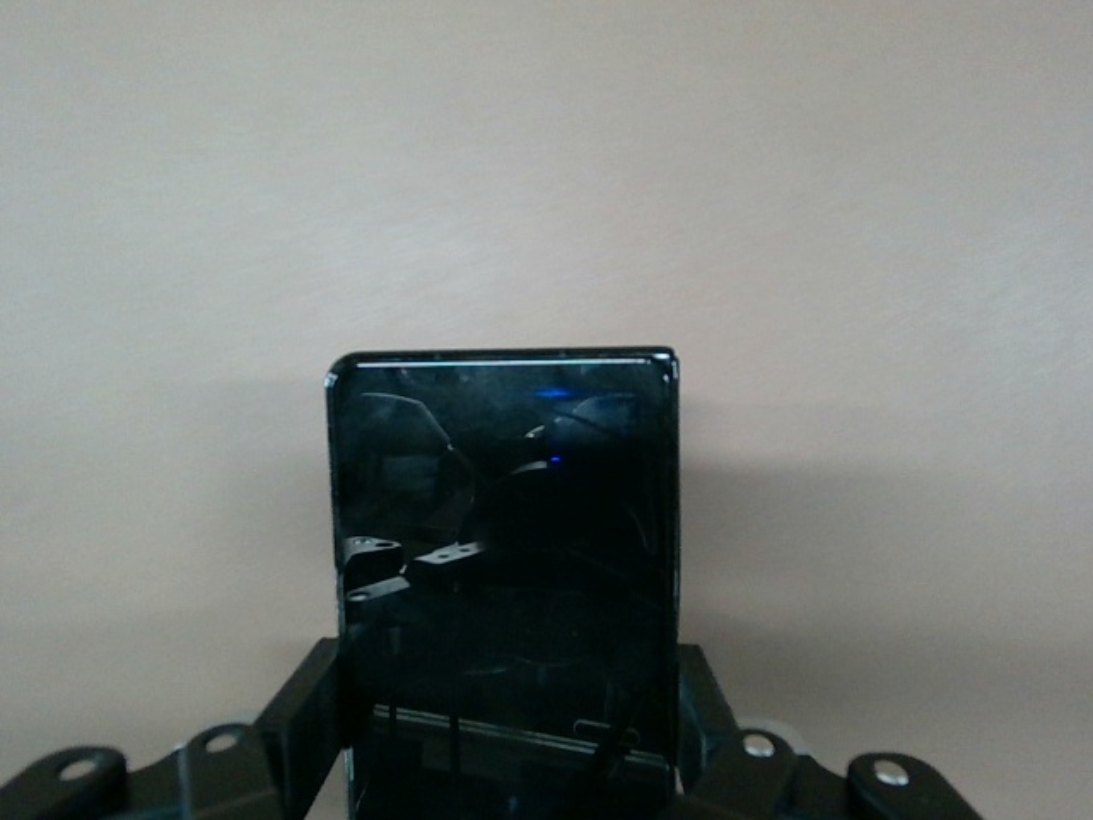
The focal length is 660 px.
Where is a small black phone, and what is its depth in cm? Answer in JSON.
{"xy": [506, 479], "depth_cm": 13.1}
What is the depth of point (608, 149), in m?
0.188
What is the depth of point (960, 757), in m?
0.205
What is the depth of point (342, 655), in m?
0.141
